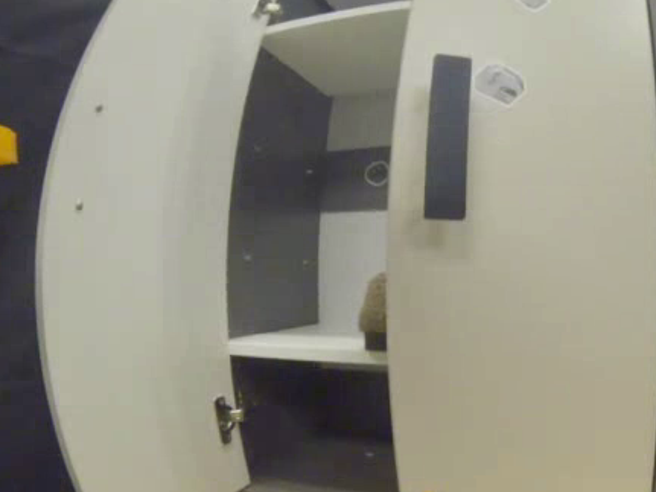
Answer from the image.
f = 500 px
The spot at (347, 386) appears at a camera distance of 801 millimetres.
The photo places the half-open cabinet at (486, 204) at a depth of 396 millimetres.
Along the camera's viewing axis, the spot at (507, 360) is 379 millimetres out.
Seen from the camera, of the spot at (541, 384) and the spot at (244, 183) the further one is the spot at (244, 183).
